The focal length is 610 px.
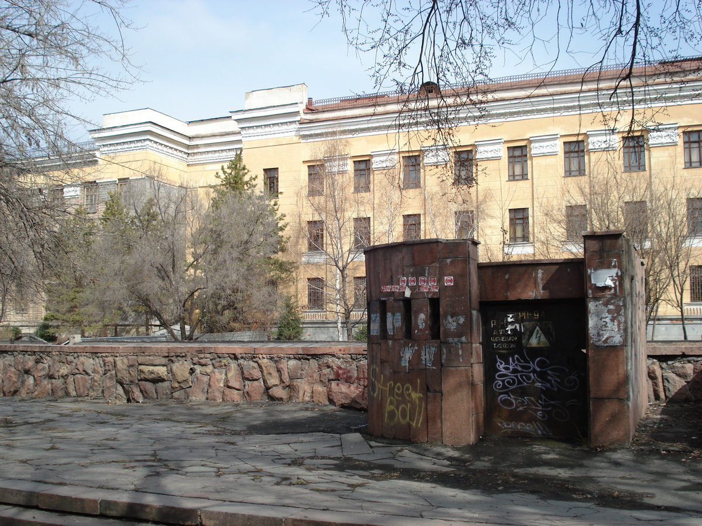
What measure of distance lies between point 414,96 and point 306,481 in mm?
4588

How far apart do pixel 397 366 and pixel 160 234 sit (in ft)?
65.8

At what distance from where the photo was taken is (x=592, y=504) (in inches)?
207

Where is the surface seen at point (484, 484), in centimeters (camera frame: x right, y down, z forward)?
(133, 221, 606)

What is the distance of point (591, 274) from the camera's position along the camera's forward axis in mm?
7434

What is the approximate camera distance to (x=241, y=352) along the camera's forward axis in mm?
11539

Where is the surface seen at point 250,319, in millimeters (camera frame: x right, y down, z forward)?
(-5028, 2858, 30359)

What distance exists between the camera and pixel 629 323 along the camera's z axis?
733cm

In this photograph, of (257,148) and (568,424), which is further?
(257,148)

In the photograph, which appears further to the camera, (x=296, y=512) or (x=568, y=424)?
(x=568, y=424)

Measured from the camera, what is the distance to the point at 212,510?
4.79m

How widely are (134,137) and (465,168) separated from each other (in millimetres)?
33442

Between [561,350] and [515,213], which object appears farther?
[515,213]

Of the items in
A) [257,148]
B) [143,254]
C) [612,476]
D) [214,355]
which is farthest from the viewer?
[257,148]

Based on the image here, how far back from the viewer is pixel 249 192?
1293 inches

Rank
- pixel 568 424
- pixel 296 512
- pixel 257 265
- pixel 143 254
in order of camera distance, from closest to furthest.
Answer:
pixel 296 512 < pixel 568 424 < pixel 143 254 < pixel 257 265

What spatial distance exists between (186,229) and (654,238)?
19.7 m

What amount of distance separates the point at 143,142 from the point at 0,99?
1142 inches

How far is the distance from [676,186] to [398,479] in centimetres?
2424

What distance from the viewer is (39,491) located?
211 inches

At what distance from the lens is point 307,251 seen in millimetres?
35750

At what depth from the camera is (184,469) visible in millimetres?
6375

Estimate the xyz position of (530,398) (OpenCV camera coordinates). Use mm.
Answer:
(2372, 1800, 8016)
